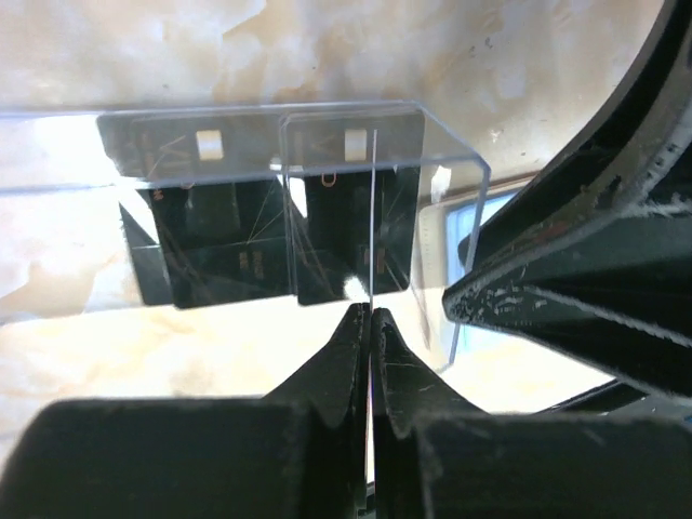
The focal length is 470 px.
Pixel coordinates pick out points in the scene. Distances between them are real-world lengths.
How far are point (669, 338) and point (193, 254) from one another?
0.585 feet

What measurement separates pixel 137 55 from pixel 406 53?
0.096m

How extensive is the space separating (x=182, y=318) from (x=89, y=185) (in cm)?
7.5

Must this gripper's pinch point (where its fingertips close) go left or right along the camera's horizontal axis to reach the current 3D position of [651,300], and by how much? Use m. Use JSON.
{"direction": "right", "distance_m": 0.073}

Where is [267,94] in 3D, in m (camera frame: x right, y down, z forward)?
(-0.029, -0.062, 0.177)

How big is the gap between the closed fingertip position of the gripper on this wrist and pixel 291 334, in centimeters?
10.5

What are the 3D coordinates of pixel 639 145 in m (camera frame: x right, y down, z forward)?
(0.063, -0.025, 0.097)

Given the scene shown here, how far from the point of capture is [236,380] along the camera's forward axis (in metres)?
0.258

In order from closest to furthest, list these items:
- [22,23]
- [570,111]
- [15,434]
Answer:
[22,23]
[570,111]
[15,434]

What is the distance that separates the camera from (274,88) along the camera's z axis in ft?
0.576

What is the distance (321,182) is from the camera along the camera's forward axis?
19.6 cm

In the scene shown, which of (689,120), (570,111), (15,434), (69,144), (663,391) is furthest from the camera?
(15,434)

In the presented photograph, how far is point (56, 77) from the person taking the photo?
0.162m

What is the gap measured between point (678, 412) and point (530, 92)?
1.075ft

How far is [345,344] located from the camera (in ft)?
0.356

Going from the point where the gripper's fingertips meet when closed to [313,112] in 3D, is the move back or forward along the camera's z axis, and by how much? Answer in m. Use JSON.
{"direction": "forward", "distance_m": 0.034}

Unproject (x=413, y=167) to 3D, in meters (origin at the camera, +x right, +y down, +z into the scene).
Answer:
(0.029, -0.040, 0.201)

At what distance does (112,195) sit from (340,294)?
10.9 centimetres

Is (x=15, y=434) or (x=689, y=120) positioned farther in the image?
(x=15, y=434)

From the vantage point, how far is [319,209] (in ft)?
0.667

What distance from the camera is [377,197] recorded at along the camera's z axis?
205mm

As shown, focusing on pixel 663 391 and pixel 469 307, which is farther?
pixel 469 307

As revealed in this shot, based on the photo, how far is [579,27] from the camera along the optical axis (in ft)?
0.596

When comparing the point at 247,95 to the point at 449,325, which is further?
the point at 449,325

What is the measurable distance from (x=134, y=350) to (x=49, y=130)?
0.111 metres

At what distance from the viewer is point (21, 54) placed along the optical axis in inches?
6.15

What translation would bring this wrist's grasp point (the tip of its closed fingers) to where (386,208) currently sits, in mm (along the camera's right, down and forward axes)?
(11, -42, 60)
